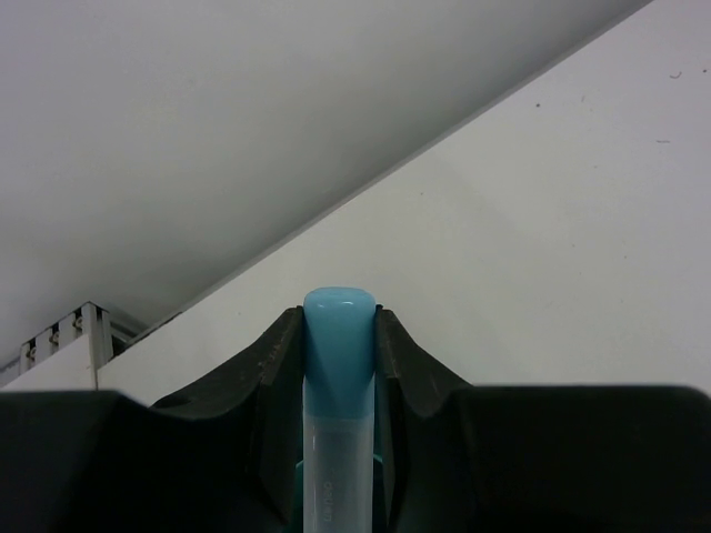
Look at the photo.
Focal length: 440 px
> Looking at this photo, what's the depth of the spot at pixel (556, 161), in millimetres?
349 mm.
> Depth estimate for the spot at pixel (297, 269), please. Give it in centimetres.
38.8 cm.
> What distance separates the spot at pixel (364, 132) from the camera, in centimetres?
47.9 cm.
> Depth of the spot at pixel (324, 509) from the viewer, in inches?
5.6 in.
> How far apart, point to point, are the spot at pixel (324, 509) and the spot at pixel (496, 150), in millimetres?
324 mm.
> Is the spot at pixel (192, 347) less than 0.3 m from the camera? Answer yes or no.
No.
